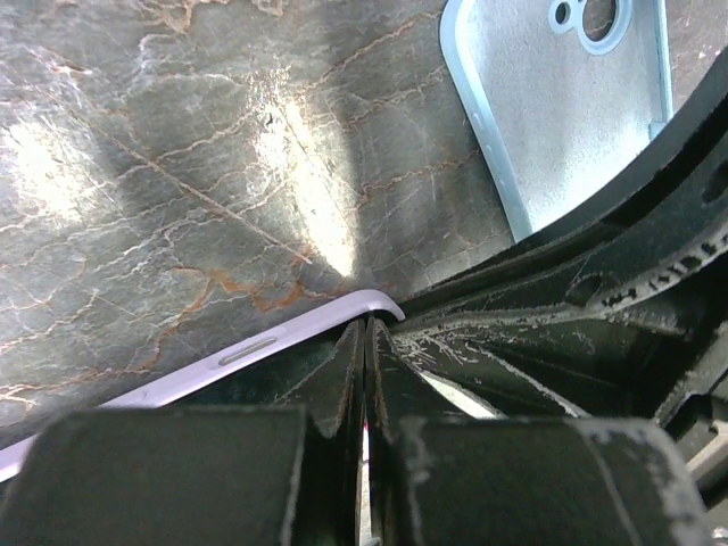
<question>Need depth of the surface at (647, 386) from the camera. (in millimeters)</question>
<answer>Looks like 101 millimeters.</answer>
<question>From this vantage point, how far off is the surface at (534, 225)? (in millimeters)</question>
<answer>175 millimeters from the camera.</answer>
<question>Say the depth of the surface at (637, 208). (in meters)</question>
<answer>0.102 meters from the camera.</answer>
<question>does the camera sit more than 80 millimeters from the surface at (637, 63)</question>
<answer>Yes.</answer>
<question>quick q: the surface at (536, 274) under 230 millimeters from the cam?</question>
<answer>Yes.</answer>
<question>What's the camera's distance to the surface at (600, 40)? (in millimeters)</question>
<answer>152 millimeters from the camera.</answer>
